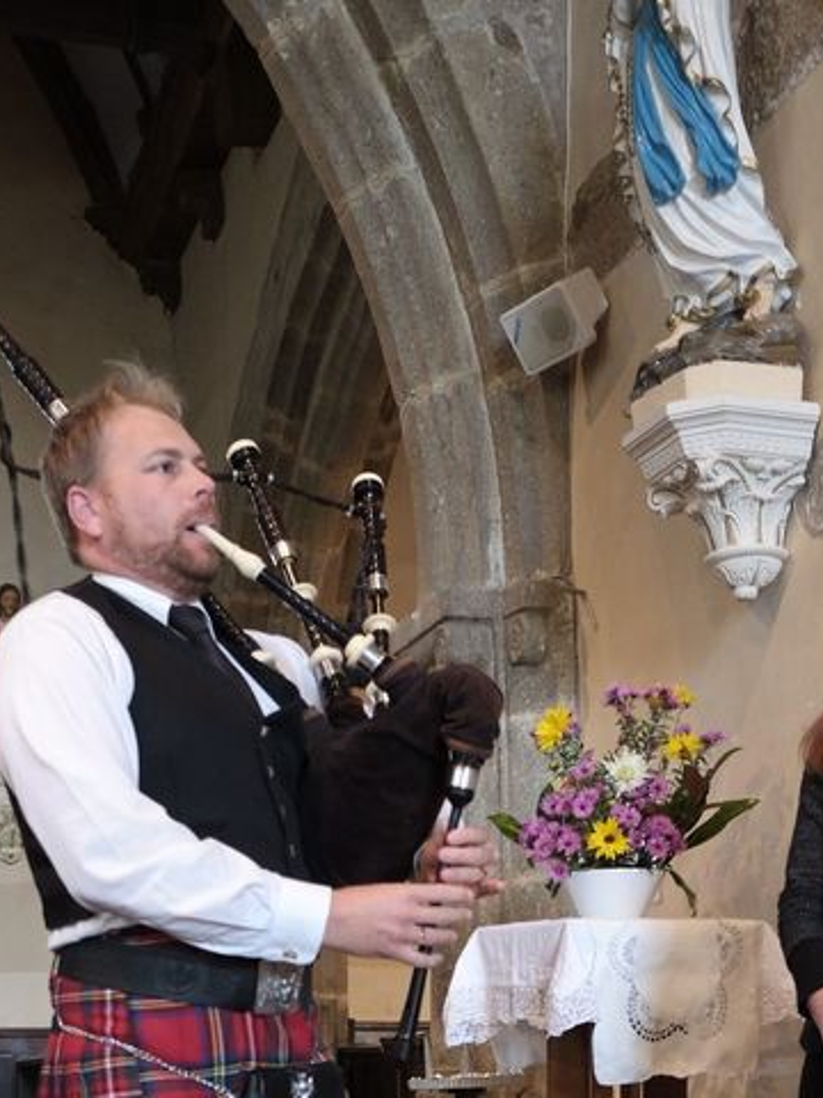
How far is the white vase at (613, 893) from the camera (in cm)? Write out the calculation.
Edge pixels: (565, 882), (660, 882)
True span ≈ 15.0 cm
Apparent span = 660 - 565 = 95 px
Focal length ≈ 2300 px
Distance = focal length * true span / apparent span = 2300 * 15.0 / 95 = 363.2 cm
